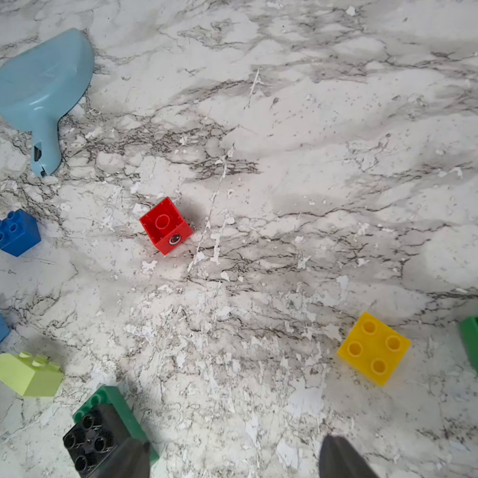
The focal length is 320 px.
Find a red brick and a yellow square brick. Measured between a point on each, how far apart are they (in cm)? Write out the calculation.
Red brick: at (166, 227), depth: about 26.4 cm
Yellow square brick: at (375, 347), depth: about 19.7 cm
Difference in the image plane: about 16.4 cm
Depth difference = 26.4 - 19.7 = 6.7 cm
Distance = sqrt(difference in the image plane^2 + depth difference^2) = sqrt(16.4^2 + 6.7^2) = 17.7 cm
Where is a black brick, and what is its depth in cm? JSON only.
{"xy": [88, 441], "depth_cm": 20.6}
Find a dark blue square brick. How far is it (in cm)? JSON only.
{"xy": [16, 233], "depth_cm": 30.7}
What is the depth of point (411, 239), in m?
0.230
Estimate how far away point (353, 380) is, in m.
0.212
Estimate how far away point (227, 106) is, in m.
0.315
